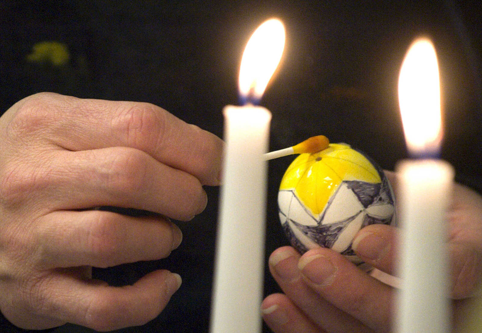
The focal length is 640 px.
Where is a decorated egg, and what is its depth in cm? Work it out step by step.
Pixel: (333, 198)
Endpoints: (280, 221), (385, 177)
Size in pixels = √((385 − 280)² + (221 − 177)²) = 114 px
Real size ≈ 4.3 cm
Depth = focal length × real size ÷ size in pixels = 640 × 4.3 ÷ 114 = 24.1 cm
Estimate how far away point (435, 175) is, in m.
0.141
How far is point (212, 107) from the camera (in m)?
0.345
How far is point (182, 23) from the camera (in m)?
0.351
